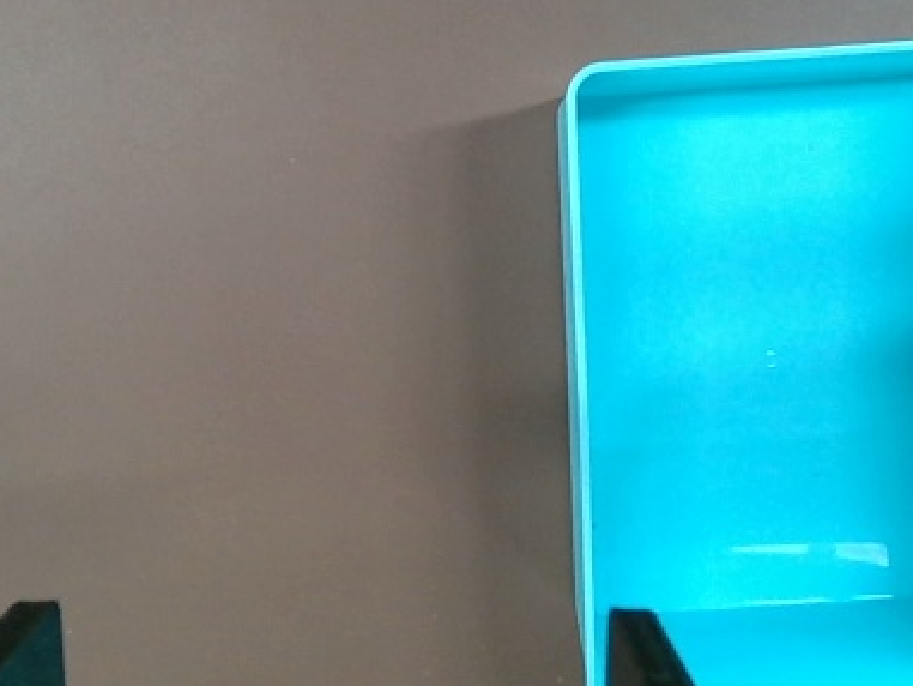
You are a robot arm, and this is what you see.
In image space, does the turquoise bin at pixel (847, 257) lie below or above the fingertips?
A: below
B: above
B: above
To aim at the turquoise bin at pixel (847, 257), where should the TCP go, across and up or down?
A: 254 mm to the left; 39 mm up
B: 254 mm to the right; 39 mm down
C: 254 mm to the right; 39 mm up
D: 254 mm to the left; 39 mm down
C: 254 mm to the right; 39 mm up
